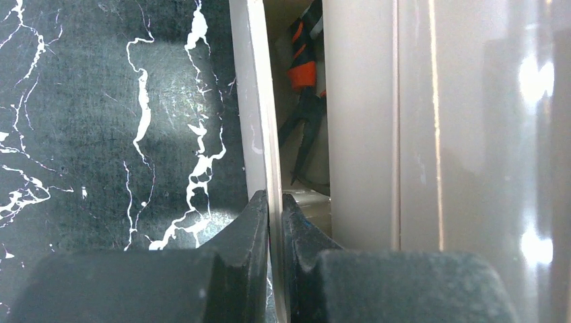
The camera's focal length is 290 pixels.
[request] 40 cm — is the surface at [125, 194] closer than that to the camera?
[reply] yes
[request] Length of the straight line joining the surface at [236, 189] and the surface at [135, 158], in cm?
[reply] 7.3 cm
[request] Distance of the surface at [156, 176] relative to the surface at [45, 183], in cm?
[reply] 6.6 cm
